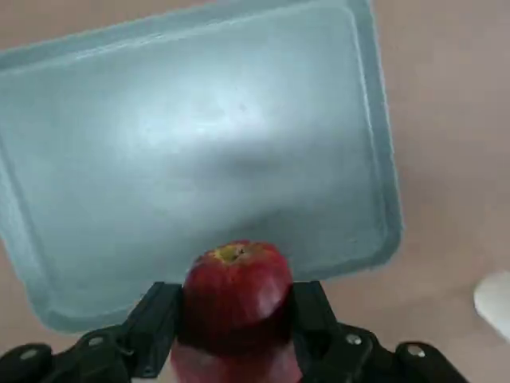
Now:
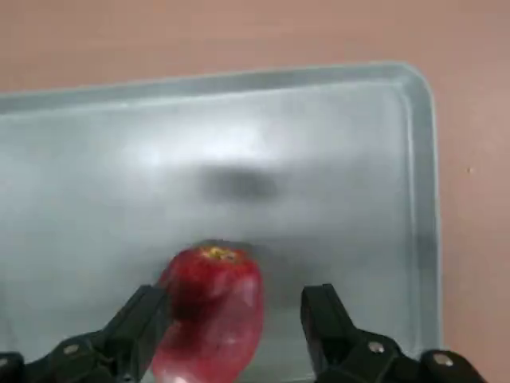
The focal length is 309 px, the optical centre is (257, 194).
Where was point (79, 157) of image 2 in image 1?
[75, 101]
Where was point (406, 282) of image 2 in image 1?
[369, 177]
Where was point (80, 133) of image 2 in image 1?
[73, 80]
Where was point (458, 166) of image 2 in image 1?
[404, 68]
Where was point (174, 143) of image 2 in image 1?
[154, 78]
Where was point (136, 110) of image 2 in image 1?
[117, 53]
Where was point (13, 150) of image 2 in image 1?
[20, 102]
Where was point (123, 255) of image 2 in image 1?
[126, 181]
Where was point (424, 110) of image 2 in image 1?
[367, 20]
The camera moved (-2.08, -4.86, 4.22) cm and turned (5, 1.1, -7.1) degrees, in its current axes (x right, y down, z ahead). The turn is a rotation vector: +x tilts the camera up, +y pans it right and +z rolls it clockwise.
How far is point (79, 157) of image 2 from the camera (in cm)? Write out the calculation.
Match in image 1: (75, 101)
Lens distortion: small
With the camera's turn undone = (75, 101) rotated by (-5, -1.1, 7.1) degrees = (83, 107)
Shift in y = 107 − 157 = -50 px
Pixels from centre = 107 − 194 = -87 px
Depth = (focal length × move down − pixels from centre × move ahead) / shift = (309 × (-4.86) − (-87) × 4.22) / (-50) = (-1501.74 − (-367.14)) / (-50) = -1134.6 / (-50) = 22.7 cm
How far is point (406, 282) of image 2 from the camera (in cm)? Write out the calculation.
Match in image 1: (369, 177)
Lens distortion: small
With the camera's turn undone = (369, 177) rotated by (-5, -1.1, 7.1) degrees = (362, 217)
Shift in y = 217 − 282 = -65 px
Pixels from centre = 217 − 194 = 23 px
Depth = (focal length × move down − pixels from centre × move ahead) / shift = (309 × (-4.86) − 23 × 4.22) / (-65) = (-1501.74 − 97.06) / (-65) = -1598.8 / (-65) = 24.6 cm
